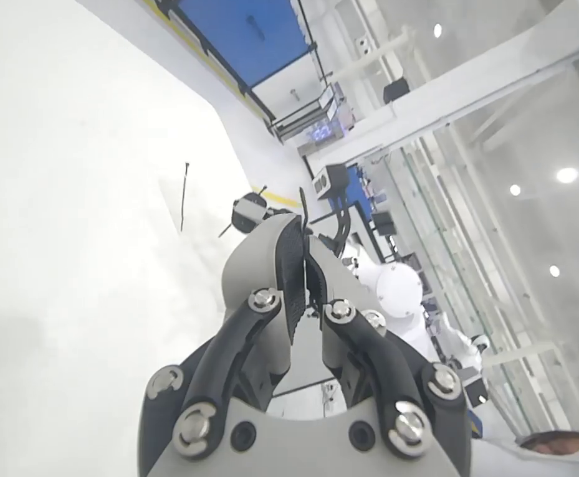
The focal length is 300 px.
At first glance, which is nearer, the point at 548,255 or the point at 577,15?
the point at 577,15

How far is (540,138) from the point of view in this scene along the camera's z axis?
3.09 metres

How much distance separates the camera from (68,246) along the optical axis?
262 mm

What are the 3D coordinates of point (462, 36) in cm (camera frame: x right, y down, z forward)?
(223.9, -262.0, 346.8)

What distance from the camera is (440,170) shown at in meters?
4.85

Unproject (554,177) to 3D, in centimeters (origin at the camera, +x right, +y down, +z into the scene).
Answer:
(307.5, -72.0, 307.7)

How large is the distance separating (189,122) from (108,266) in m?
0.38

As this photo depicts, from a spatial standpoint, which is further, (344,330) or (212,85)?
(212,85)

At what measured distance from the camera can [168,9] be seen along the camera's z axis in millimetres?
1999

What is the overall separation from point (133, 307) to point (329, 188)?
0.880 feet

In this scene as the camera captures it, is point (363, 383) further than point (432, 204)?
No

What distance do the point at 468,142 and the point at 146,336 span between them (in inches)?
210.41

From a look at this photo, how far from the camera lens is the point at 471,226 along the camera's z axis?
4657mm

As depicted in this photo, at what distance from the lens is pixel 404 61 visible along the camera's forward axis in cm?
462.8

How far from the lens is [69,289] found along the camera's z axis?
247 millimetres

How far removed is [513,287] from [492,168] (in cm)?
196.2

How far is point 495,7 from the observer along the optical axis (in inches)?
113.32
